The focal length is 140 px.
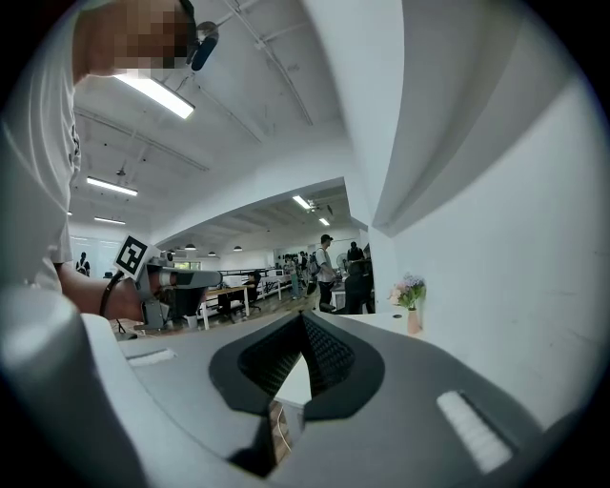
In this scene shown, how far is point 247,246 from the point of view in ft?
17.956

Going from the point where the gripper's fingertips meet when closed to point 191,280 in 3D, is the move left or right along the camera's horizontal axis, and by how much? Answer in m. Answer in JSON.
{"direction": "left", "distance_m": 0.190}

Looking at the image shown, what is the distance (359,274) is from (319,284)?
4.331 ft

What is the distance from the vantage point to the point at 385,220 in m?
1.164

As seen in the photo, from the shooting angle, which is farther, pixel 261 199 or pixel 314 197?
pixel 314 197

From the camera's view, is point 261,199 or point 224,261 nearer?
point 261,199

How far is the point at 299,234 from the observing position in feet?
17.514

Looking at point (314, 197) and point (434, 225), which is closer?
point (434, 225)

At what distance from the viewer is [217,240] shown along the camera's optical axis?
5.449 meters

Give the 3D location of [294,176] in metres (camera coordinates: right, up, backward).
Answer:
(-0.146, 0.913, -1.882)

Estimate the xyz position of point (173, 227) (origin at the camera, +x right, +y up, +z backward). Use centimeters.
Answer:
(-366.3, 42.2, -317.9)

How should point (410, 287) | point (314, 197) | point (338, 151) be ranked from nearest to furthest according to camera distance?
1. point (410, 287)
2. point (338, 151)
3. point (314, 197)

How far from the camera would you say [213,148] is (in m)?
2.248

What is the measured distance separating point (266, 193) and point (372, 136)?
70.11 inches

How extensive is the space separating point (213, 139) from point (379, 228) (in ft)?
10.117

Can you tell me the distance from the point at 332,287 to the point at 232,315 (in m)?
2.699

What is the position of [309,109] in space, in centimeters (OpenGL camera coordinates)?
(6.6, 185.9, -156.5)

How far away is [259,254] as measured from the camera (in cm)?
526.5

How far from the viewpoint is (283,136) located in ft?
6.673

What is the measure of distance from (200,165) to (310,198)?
2926mm

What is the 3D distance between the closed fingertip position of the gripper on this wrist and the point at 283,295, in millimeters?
5739

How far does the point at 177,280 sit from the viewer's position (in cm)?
19.5

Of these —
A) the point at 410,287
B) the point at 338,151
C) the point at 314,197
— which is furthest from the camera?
the point at 314,197

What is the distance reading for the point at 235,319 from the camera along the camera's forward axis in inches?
119.87

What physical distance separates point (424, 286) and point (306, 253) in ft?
15.300

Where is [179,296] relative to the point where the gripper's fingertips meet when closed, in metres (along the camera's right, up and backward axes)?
(-0.222, -0.047, -0.097)

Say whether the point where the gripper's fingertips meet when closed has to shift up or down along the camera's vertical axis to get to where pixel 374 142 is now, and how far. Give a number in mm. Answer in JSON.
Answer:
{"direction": "up", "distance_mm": 476}
